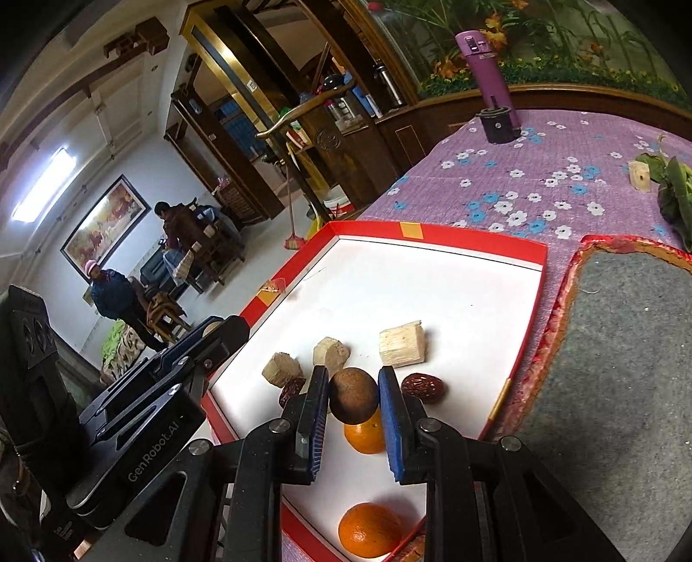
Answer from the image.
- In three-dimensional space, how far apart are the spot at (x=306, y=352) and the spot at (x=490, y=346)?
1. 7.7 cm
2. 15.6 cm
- 2
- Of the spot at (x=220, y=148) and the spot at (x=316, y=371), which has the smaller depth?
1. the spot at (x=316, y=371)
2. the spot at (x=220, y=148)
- 1
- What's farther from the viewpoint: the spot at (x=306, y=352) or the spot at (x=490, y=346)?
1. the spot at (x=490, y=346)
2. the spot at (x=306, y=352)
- 2
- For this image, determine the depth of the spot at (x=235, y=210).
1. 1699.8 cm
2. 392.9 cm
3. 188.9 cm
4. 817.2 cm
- 2
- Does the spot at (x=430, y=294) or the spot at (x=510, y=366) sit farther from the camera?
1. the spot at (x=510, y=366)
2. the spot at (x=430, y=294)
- 2
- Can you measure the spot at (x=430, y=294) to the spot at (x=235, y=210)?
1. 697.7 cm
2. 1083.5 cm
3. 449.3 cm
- 3
